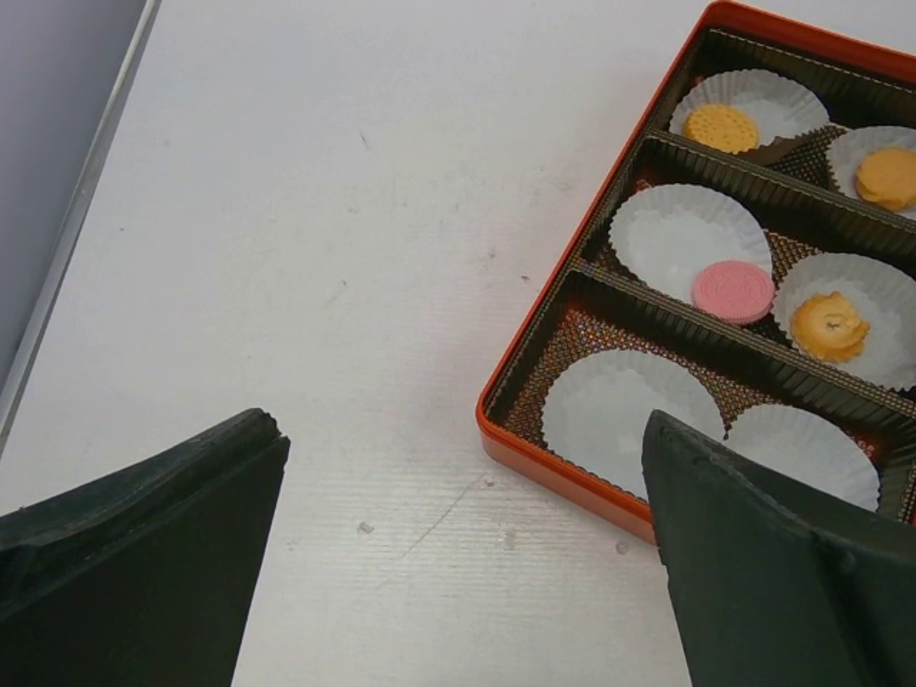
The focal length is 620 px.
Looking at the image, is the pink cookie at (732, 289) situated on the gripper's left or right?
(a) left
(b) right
b
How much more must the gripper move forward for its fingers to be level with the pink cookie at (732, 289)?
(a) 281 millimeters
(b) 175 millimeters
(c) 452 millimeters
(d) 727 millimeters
b
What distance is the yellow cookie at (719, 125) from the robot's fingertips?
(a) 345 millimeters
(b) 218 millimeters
a
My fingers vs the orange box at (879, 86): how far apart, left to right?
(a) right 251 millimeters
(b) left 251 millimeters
a
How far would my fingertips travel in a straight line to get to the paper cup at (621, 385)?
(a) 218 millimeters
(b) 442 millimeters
a
